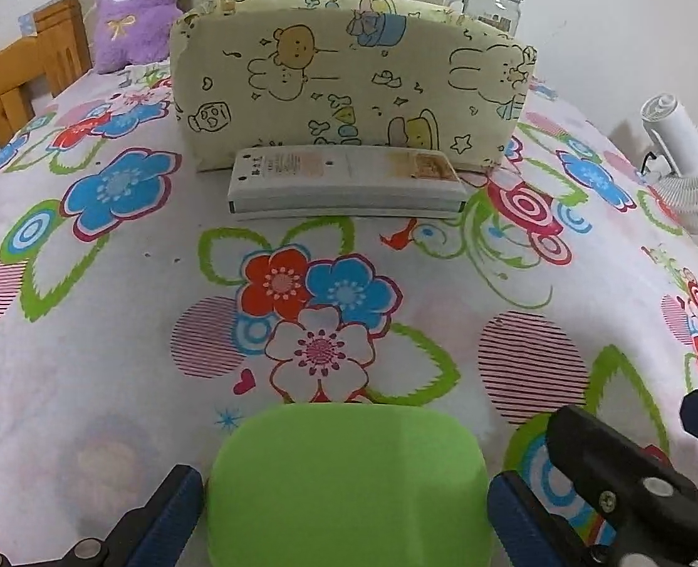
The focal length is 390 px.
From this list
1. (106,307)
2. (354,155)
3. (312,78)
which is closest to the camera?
(106,307)

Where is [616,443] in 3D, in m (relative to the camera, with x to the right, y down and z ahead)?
(0.065, 0.034, 0.070)

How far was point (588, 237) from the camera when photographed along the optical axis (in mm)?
218

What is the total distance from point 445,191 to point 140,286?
0.501 feet

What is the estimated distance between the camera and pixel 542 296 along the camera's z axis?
0.176 meters

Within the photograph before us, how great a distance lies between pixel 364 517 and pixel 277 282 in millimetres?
102

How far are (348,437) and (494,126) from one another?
0.198m

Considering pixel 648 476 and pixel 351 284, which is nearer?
pixel 648 476

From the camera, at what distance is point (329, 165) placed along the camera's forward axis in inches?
7.60

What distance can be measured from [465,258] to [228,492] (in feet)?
0.487

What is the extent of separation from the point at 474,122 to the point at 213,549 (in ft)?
0.792

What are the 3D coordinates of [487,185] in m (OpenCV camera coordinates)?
(0.090, -0.067, 0.237)

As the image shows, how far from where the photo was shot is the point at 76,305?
0.148 metres

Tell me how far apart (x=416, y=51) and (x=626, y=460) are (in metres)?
0.194

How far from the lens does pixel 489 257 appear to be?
0.189 meters

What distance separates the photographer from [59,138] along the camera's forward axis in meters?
0.270

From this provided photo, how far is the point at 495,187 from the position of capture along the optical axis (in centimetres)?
23.7

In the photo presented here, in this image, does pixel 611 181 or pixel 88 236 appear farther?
pixel 611 181

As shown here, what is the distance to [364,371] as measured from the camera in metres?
0.139

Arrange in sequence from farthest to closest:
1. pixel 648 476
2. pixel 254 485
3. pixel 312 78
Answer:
pixel 312 78 > pixel 254 485 > pixel 648 476

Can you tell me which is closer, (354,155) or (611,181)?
(354,155)

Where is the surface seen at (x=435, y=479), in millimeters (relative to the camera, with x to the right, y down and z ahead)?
(27, 59, 105)

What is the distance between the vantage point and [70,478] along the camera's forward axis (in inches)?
3.88
